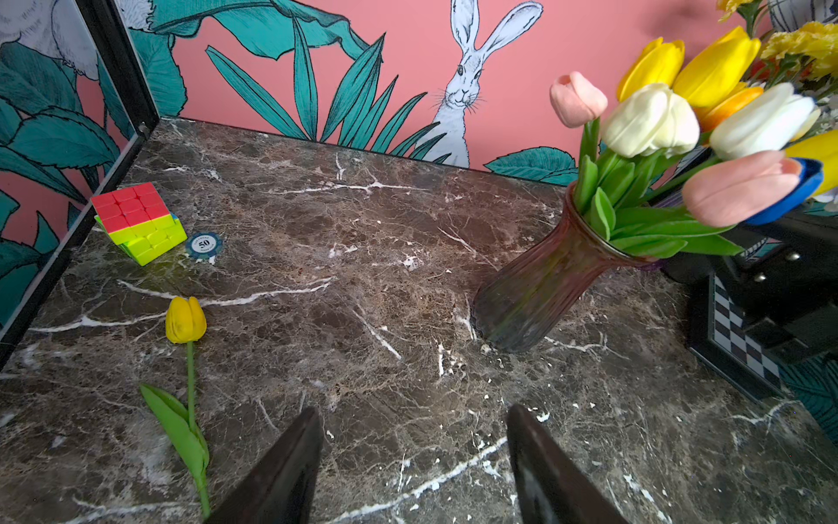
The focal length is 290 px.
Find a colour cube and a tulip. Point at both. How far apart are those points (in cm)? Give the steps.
Colour cube: pixel (141, 226), depth ≈ 31.4 cm
Tulip: pixel (580, 102), depth ≈ 23.7 cm
Gap across the image ≈ 43.5 cm
Depth gap = 31.4 − 23.7 = 7.7 cm
Straight-line distance = √(gap across the image² + depth gap²) = √(43.5² + 7.7²) = 44.2 cm
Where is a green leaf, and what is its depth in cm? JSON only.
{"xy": [251, 91], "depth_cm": 50.2}
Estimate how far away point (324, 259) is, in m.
0.416
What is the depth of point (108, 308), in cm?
30.7
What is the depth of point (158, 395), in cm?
27.3
